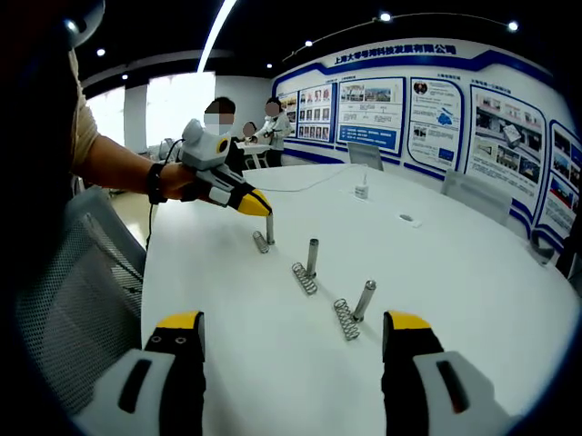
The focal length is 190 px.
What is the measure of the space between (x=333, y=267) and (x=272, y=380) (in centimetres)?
18.5

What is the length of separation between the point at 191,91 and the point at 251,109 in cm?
152.8

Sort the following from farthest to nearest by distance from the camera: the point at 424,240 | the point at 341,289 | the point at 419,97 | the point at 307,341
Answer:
the point at 419,97, the point at 424,240, the point at 341,289, the point at 307,341

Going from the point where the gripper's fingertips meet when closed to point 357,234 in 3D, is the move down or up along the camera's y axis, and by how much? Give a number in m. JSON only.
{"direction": "up", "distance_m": 0.042}

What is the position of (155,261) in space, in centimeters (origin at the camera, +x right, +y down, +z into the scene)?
(-23.5, 6.1, 25.7)

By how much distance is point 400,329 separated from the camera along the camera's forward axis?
0.349 feet

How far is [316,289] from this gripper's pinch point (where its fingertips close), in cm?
11.2

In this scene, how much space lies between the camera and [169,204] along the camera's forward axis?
476 mm

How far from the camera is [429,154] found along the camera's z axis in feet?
5.266

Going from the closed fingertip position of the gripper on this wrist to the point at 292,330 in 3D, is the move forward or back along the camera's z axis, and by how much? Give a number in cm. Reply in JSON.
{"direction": "forward", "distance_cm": 5.6}

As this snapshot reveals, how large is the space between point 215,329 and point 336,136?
3.082 m

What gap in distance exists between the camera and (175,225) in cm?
36.6

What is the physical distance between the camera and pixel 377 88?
1836 millimetres

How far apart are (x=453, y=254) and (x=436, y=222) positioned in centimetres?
16.7

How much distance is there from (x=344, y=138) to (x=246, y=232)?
276.3 cm

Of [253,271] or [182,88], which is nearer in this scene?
[253,271]

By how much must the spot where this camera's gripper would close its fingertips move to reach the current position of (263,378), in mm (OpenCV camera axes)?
(-32, 76, 4)

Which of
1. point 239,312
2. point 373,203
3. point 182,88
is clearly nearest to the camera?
point 239,312

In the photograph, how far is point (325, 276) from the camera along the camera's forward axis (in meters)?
0.260

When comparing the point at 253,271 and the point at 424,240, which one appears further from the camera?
the point at 424,240

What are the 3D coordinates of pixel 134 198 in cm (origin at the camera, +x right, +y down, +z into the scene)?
(-307.2, -50.8, 270.5)

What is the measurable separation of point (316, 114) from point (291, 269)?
3368mm

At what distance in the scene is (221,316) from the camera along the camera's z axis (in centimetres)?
18.9

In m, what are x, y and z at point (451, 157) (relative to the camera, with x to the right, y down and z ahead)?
(1.612, -0.692, 1.384)

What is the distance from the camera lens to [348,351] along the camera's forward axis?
0.158 m

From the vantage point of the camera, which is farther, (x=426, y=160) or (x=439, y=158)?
(x=426, y=160)

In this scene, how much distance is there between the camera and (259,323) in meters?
0.186
